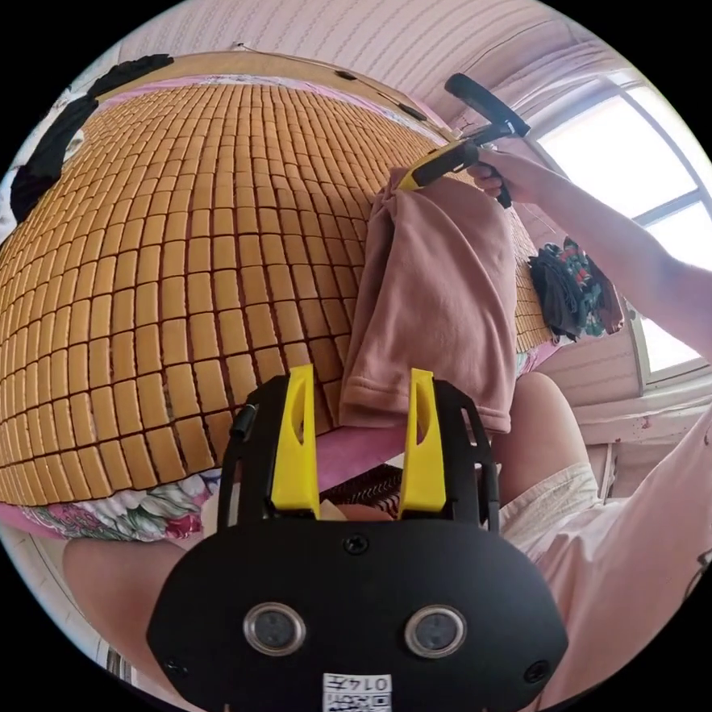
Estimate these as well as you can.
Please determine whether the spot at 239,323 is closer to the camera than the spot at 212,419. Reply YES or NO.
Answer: NO
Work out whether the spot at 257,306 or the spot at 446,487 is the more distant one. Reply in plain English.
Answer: I think the spot at 257,306.
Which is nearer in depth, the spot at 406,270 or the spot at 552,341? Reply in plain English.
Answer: Looks like the spot at 406,270.
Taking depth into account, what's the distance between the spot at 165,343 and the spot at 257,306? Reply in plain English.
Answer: Straight line: 7.7 cm.
